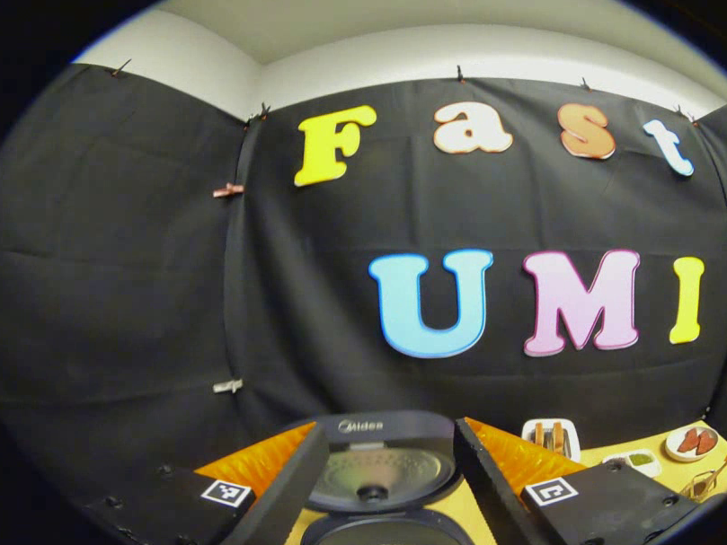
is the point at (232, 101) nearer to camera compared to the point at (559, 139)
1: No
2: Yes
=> 1
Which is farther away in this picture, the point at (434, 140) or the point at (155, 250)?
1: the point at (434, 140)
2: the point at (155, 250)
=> 1
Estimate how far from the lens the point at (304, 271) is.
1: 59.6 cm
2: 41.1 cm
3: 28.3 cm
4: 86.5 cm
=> 4
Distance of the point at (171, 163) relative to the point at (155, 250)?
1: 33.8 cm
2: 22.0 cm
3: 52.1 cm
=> 1
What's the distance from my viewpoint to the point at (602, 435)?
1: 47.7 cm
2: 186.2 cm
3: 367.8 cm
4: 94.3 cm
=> 1
